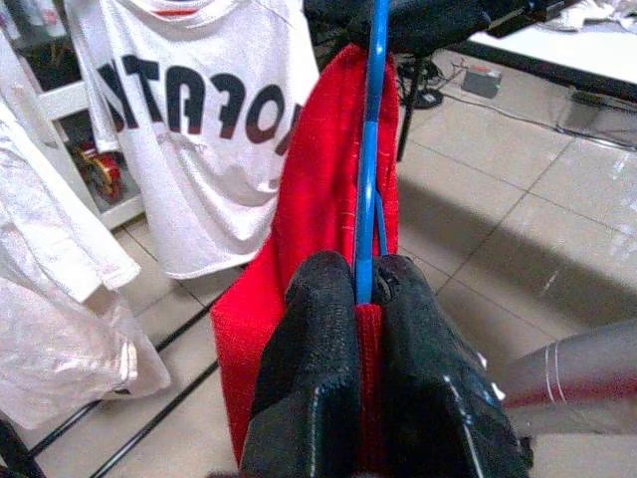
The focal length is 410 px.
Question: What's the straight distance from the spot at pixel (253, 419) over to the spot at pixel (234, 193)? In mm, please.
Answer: roughly 731 mm

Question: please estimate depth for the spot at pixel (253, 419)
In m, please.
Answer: roughly 0.061 m

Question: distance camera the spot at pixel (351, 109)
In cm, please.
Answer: roughly 14.7 cm

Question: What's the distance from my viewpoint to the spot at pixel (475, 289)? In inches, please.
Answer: roughly 45.2 in

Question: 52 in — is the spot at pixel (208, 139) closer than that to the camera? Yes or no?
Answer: yes

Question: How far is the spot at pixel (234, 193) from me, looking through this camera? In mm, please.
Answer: roughly 767 mm

